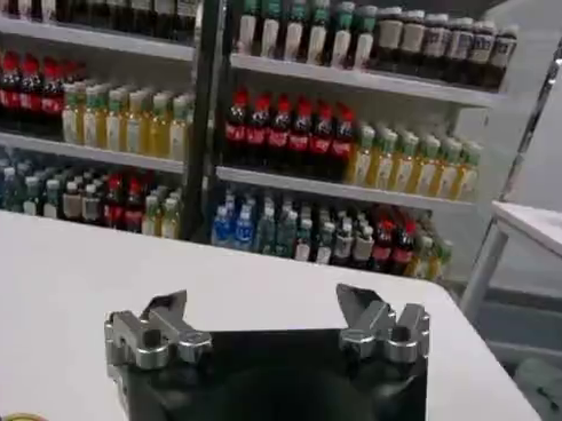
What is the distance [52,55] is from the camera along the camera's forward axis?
4.570 feet

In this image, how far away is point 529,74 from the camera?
47.41 inches

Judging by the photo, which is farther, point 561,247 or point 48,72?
point 48,72

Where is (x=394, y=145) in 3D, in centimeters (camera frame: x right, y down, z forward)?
(37.1, -21.2, 128.1)

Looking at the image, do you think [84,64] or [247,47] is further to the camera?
[84,64]

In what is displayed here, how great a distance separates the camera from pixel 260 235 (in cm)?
133.7

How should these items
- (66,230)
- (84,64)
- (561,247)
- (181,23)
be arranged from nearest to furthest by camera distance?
(66,230) < (561,247) < (181,23) < (84,64)

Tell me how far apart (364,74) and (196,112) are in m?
0.523

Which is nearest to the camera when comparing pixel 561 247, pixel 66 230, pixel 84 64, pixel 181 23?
pixel 66 230

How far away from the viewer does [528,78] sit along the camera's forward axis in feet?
3.964

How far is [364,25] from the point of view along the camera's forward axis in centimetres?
118.7

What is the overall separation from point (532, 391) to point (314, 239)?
0.788 metres

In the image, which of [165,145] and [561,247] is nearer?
[561,247]

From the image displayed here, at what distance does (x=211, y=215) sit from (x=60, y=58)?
2.782 ft

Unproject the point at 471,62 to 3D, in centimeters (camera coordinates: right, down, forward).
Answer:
(59.1, -46.2, 122.6)

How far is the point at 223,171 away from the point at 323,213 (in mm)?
423

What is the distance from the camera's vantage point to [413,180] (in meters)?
1.303

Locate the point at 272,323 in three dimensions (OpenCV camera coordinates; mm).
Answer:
(-10, 131, 438)

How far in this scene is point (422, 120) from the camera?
1576 millimetres

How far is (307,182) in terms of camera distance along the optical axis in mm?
1259

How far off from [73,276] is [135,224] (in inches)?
36.09

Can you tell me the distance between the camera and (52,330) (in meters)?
0.357

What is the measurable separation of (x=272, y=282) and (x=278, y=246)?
0.831 meters
